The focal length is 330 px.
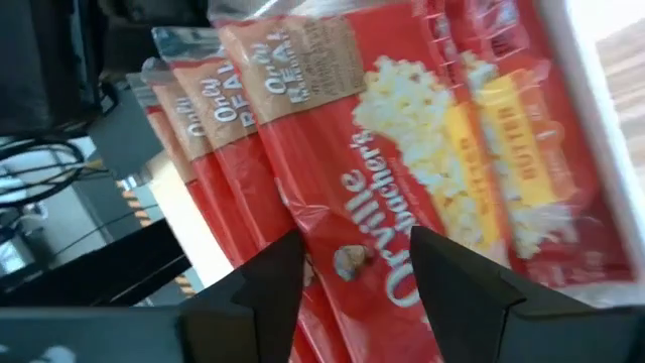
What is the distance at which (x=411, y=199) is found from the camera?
11.8 cm

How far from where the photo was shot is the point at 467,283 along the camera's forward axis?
7.0cm

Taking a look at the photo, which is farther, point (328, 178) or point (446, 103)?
point (446, 103)

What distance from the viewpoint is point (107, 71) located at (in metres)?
0.16

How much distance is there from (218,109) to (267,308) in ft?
0.23

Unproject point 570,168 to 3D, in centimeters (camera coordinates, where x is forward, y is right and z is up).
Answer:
(13.9, 10.6, 0.7)

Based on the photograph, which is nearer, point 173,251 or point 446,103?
point 446,103

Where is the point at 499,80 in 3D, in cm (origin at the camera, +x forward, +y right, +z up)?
(14.0, 7.5, 4.5)

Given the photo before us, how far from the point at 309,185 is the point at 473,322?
5.8cm

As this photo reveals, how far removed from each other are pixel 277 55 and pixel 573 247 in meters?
0.15

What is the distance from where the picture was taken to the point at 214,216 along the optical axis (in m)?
0.11

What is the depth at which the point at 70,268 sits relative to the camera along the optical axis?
16.91 inches

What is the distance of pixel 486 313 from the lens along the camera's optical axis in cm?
6.4

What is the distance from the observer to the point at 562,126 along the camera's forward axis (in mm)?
137

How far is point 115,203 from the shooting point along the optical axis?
143.7cm

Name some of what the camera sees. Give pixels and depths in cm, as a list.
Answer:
- white basket (579, 71): 15.5 cm

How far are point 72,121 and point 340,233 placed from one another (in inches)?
4.86

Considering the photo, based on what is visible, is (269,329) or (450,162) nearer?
(269,329)
